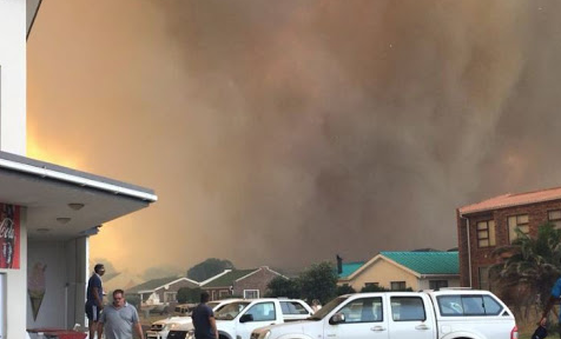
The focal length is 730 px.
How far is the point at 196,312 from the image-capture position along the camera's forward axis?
15.7 m

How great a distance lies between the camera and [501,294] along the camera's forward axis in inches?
1486

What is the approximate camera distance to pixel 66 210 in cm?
1412

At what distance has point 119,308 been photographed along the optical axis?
12.3 meters

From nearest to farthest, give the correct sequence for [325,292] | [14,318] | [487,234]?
[14,318] < [487,234] < [325,292]

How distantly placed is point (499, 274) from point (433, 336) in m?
23.3

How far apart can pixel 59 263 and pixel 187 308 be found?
14355 millimetres

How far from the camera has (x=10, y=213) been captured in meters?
13.0

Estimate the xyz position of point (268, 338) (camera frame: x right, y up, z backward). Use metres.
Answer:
(-0.23, -3.18, -13.64)

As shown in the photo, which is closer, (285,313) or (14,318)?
(14,318)

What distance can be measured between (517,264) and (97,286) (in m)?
23.3

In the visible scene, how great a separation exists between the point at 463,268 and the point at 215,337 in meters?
33.7

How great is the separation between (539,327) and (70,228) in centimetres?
1194

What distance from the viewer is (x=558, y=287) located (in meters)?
10.6

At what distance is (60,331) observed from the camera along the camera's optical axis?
1592 centimetres

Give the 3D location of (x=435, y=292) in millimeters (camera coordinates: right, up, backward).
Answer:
(2995, -2383, -14157)

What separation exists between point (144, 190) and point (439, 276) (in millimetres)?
41798

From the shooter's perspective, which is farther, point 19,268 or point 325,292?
point 325,292

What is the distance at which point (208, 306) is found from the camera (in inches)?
611

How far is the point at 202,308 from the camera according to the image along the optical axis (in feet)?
50.8

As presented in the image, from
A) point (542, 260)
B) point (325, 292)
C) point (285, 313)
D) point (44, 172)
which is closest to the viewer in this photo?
point (44, 172)

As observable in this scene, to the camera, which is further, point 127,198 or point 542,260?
point 542,260

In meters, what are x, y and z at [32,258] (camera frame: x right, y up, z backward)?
(-7.55, -2.71, -22.05)
